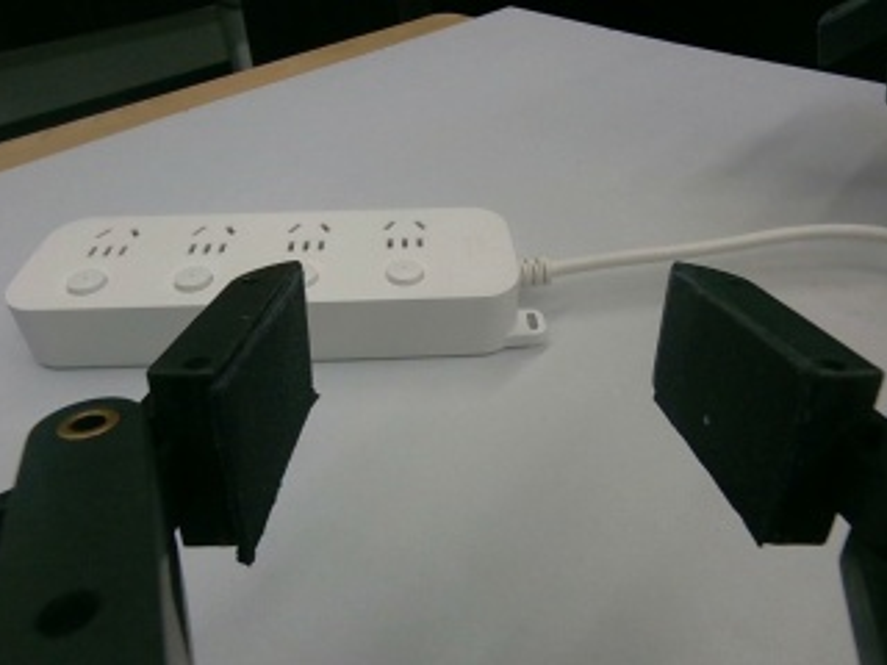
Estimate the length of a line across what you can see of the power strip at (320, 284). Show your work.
Actual size ≈ 19.9 cm
Edges: (6, 294), (516, 279)
Size in pixels = √((516 − 6)² + (294 − 279)²) = 510 px
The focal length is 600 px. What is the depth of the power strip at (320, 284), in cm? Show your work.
Depth = focal length × actual size / size in pixels = 600 × 19.9 / 510 = 23.4 cm
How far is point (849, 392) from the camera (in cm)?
7.2
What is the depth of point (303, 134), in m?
0.421
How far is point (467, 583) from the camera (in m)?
0.179
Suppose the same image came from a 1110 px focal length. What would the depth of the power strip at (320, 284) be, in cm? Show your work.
Depth = focal length × actual size / size in pixels = 1110 × 19.9 / 510 = 43.3 cm
